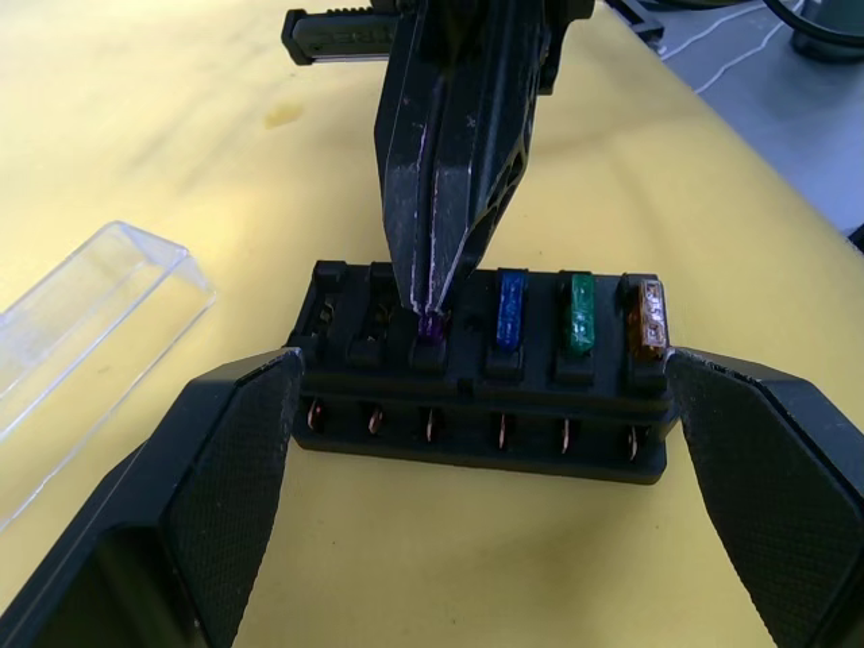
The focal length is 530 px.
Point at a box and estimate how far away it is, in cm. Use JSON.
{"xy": [486, 404], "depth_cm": 12.6}
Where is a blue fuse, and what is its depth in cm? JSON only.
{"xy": [510, 308], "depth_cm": 12.8}
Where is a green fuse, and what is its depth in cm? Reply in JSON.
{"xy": [579, 311], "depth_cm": 12.5}
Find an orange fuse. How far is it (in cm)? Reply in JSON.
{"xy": [644, 313], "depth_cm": 12.4}
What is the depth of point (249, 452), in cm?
7.5
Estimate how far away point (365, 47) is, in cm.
15.3
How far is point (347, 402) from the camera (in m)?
0.140
